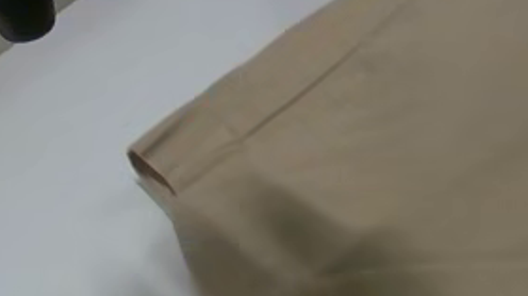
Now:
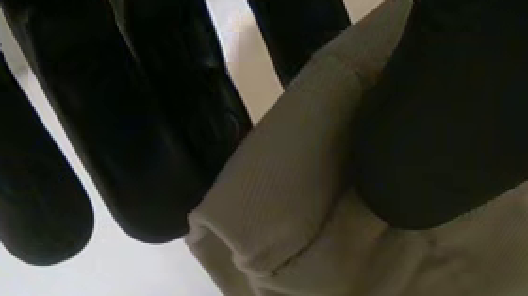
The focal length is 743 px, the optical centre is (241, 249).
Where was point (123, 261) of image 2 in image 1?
[99, 169]
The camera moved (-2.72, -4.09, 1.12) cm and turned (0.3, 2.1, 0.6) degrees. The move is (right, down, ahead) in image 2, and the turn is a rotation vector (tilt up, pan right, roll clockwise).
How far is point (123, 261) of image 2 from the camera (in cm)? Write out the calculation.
Same point in image 1: (99, 169)
Lens distortion: small
With the camera's turn undone = (99, 169) rotated by (-0.3, -2.1, -0.6) degrees = (70, 174)
Shift in y = 174 − 261 = -87 px
Pixels from centre = 174 − 249 = -75 px
Depth = (focal length × move down − pixels from centre × move ahead) / shift = (743 × (-4.09) − (-75) × 1.12) / (-87) = (-3038.87 − (-84)) / (-87) = -2954.87 / (-87) = 34.0 cm
